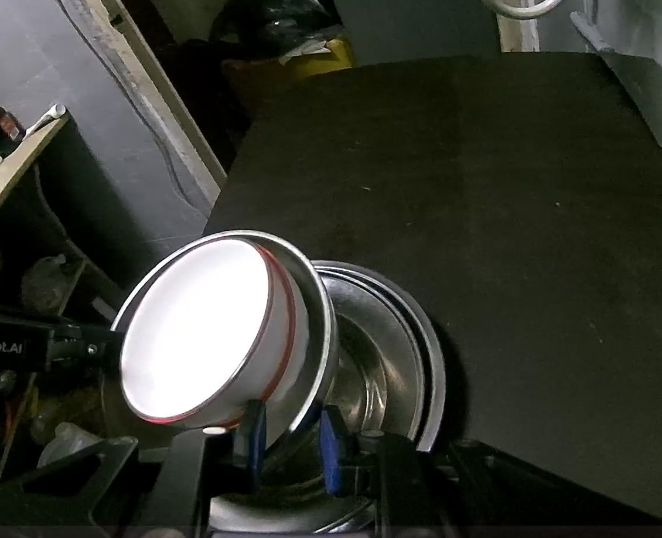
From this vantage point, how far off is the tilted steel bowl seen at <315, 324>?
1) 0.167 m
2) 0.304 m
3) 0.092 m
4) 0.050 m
1
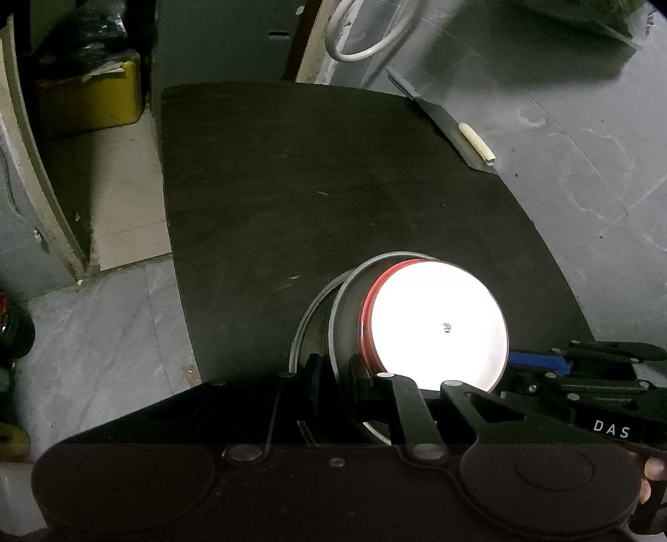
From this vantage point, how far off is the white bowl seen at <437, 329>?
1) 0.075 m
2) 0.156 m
2
